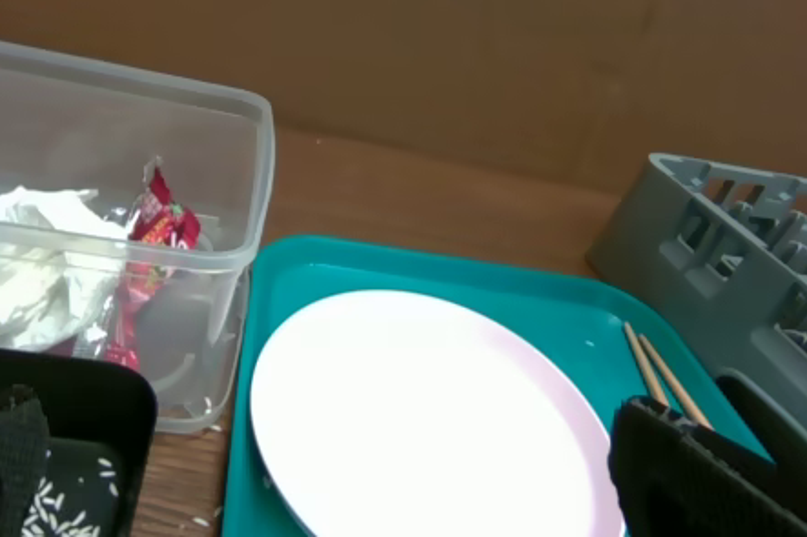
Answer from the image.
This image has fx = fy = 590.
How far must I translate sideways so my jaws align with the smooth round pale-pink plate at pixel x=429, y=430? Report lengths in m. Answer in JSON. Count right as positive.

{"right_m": 0.051}

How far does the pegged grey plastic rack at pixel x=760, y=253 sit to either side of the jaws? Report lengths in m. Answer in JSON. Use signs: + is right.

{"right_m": 0.270}

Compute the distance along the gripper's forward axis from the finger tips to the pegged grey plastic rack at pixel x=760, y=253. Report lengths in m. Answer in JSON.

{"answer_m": 0.249}

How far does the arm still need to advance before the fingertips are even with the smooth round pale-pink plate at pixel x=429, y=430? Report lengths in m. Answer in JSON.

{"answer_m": 0.153}

